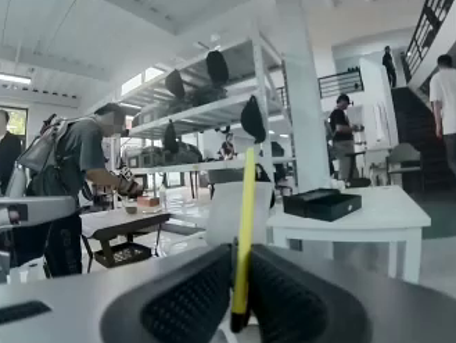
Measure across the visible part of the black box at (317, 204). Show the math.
Real size ≈ 33.3 cm
Edges: (283, 204), (361, 204)
Apparent size = 361 − 283 = 78 px
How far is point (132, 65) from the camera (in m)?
3.276
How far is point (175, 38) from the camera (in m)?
2.617
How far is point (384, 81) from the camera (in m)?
2.947
